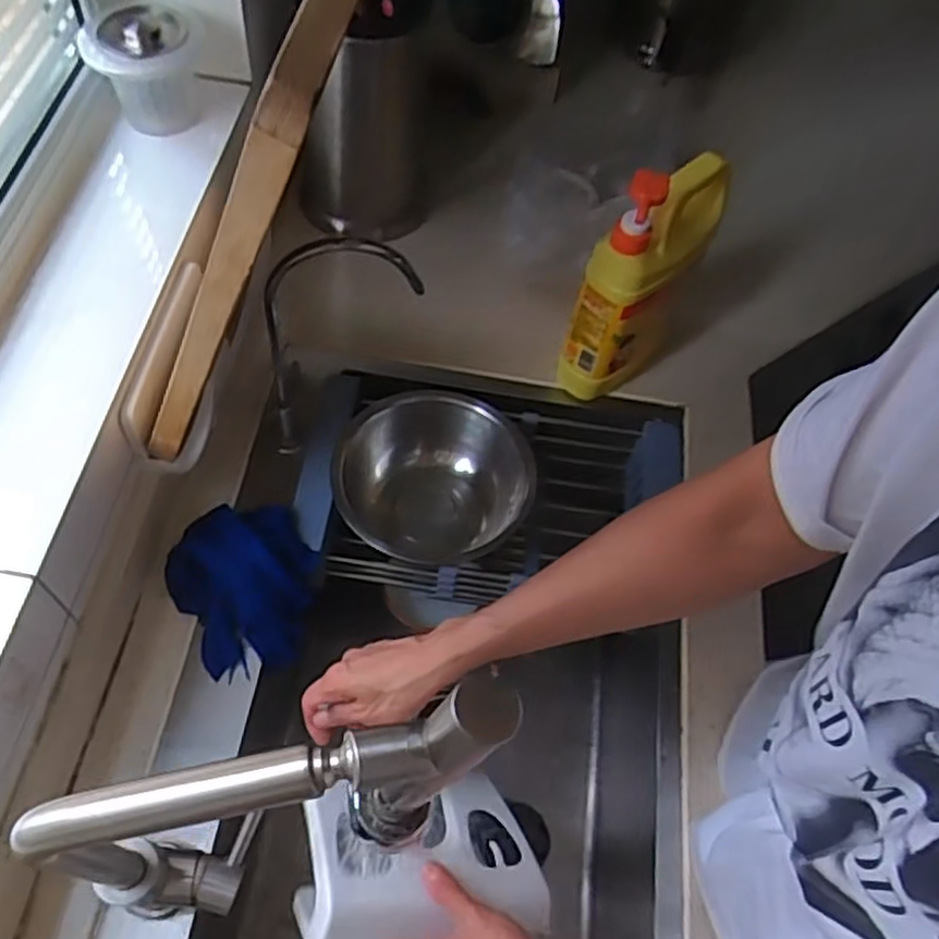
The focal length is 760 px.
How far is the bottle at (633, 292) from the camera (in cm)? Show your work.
Endpoints: (706, 151), (578, 400)
Real span ≈ 27.4 cm
Span in pixels = √((706 − 578)² + (400 − 151)²) = 280 px
Distance = focal length × real span ÷ span in pixels = 760 × 27.4 ÷ 280 = 74.4 cm
